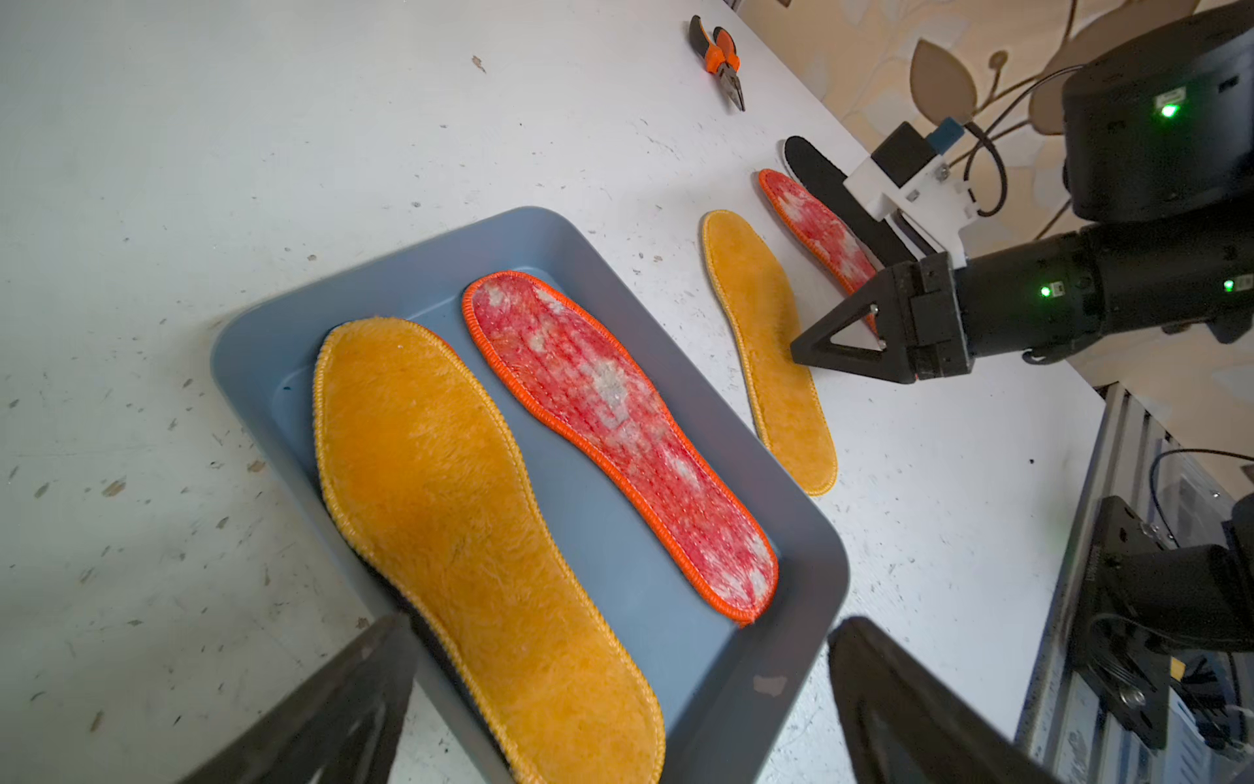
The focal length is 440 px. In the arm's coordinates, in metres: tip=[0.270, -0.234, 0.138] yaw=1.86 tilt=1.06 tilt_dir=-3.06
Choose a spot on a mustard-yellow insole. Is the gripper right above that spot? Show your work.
Mustard-yellow insole: at (746, 273)
Spot straight below the gripper: (537, 656)
Offset right in the image ≈ 0.147 m
Offset up in the image ≈ 0.259 m
Image right, in the arm's axes = (cos(yaw), sin(yaw)) = (cos(1.86), sin(1.86)) = (-0.285, 0.958)
Image up, in the arm's axes = (-sin(yaw), cos(yaw)) = (-0.958, -0.285)
Move = offset right × image right + offset up × image up = 0.147 × (-0.285, 0.958) + 0.259 × (-0.958, -0.285) = (-0.290, 0.067) m
Goal = tip + move = (0.270, -0.234) + (-0.290, 0.067) = (-0.020, -0.167) m
Length of the move = √((-0.290)² + 0.067²) = 0.298 m
Lined up (within 0.02 m)? 0.298 ≥ 0.02, so no
